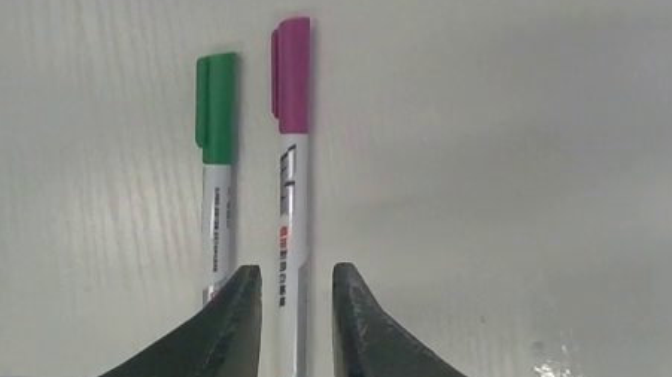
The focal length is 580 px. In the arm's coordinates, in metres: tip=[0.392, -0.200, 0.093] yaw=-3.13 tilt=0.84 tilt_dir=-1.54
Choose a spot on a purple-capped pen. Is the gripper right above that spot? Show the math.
Purple-capped pen: at (289, 188)
Where the gripper would land: (308, 247)
Offset right in the image ≈ -0.007 m
Offset up in the image ≈ 0.021 m
Image right, in the arm's axes = (cos(yaw), sin(yaw)) = (cos(-3.13), sin(-3.13)) = (-1.000, -0.012)
Image up, in the arm's axes = (-sin(yaw), cos(yaw)) = (0.012, -1.000)
Move = offset right × image right + offset up × image up = -0.007 × (-1.000, -0.012) + 0.021 × (0.012, -1.000) = (0.007, -0.021) m
New position = tip + move = (0.392, -0.200) + (0.007, -0.021) = (0.399, -0.221) m
Length of the move = √(0.007² + (-0.021)²) = 0.022 m
Lined up (within 0.02 m)? 0.022 ≥ 0.02, so no
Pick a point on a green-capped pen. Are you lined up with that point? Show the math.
Green-capped pen: at (218, 173)
Where the gripper would land: (308, 247)
Offset right in the image ≈ -0.033 m
Offset up in the image ≈ 0.026 m
Image right, in the arm's axes = (cos(yaw), sin(yaw)) = (cos(-3.13), sin(-3.13)) = (-1.000, -0.012)
Image up, in the arm's axes = (-sin(yaw), cos(yaw)) = (0.012, -1.000)
Move = offset right × image right + offset up × image up = -0.033 × (-1.000, -0.012) + 0.026 × (0.012, -1.000) = (0.033, -0.026) m
New position = tip + move = (0.392, -0.200) + (0.033, -0.026) = (0.425, -0.226) m
Length of the move = √(0.033² + (-0.026)²) = 0.042 m
Lined up (within 0.02 m)? 0.042 ≥ 0.02, so no
